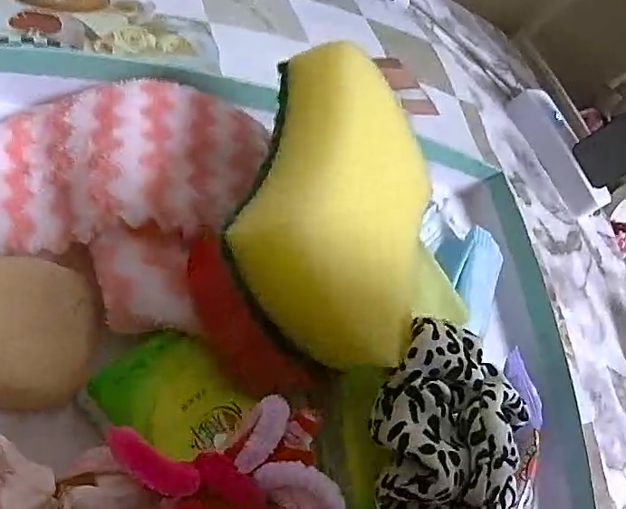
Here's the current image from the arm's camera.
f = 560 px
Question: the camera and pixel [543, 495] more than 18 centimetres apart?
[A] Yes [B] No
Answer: [A]

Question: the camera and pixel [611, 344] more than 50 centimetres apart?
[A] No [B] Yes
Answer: [A]

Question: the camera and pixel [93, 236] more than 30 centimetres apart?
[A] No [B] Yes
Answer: [A]

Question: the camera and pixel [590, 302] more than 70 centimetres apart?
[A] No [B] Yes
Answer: [A]

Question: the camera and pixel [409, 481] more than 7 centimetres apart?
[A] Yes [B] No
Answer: [A]

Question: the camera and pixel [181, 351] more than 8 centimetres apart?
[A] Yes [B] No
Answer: [A]

